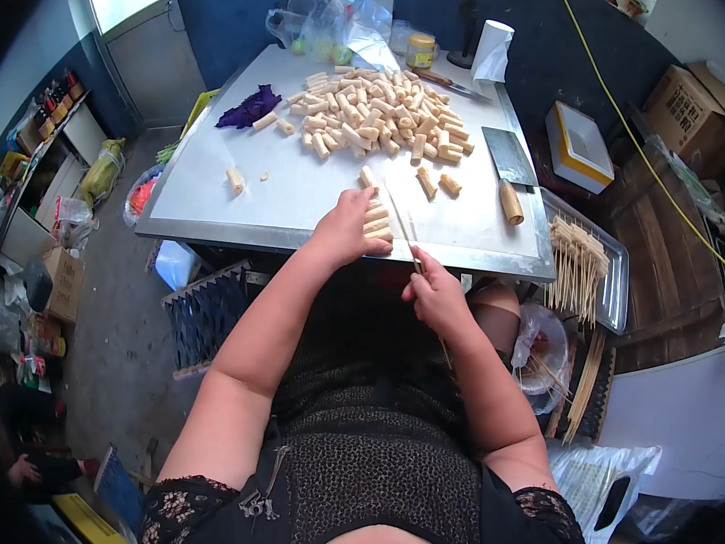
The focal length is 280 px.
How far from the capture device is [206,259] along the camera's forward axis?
2.497 ft

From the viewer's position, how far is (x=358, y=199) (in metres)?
0.414

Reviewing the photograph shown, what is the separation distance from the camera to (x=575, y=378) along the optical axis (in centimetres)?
59.8

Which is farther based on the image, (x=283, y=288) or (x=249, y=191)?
(x=249, y=191)

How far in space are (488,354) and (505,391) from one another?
0.055m

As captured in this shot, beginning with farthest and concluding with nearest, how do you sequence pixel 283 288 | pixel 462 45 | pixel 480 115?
pixel 462 45, pixel 480 115, pixel 283 288

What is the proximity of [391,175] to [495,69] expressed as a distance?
1.479ft

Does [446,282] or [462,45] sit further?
[462,45]

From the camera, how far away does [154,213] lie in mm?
483

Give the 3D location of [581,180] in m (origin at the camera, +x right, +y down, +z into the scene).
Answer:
(0.783, -0.328, 0.751)

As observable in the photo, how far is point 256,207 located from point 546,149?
1.019m

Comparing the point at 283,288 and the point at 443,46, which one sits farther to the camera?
the point at 443,46

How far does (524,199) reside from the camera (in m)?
0.488

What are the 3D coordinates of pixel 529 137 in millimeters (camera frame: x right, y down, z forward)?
(627, -514, 849)

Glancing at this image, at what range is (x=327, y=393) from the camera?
18.11 inches

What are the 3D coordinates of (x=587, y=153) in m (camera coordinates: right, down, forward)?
(0.945, -0.501, 0.838)

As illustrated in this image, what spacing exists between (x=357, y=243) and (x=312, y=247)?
0.063 m

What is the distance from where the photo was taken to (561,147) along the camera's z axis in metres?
0.753

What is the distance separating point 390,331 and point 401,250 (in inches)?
25.42

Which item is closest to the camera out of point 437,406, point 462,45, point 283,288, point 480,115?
point 283,288

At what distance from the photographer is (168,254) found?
72.4cm

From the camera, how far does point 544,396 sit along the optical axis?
1.977 ft

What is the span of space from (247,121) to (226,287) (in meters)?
0.411
